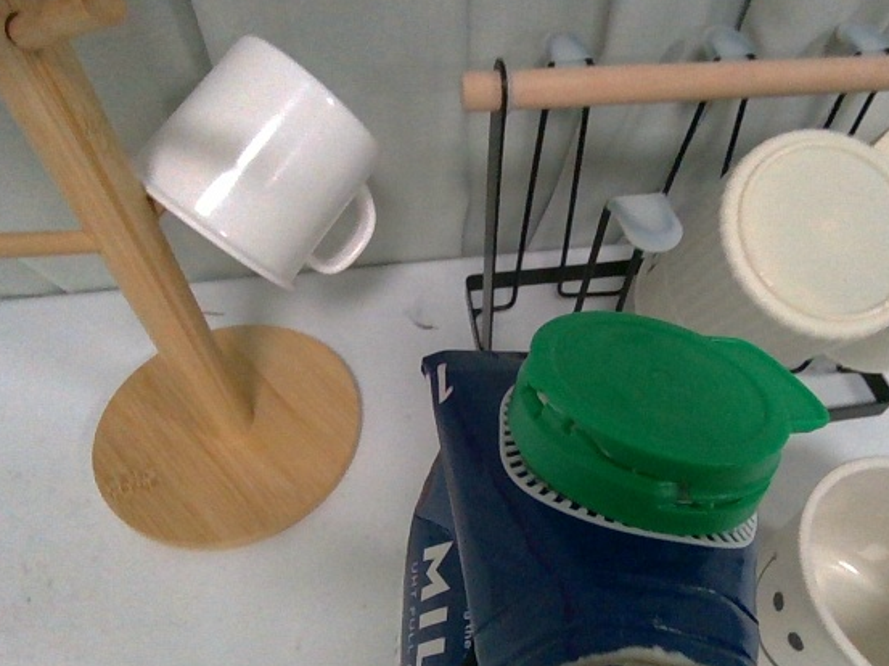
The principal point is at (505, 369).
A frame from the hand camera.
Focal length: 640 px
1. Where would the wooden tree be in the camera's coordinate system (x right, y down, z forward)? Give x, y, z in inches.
(-5.3, 1.3, 12.1)
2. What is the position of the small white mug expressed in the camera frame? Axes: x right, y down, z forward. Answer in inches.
(-3.3, -2.9, 8.6)
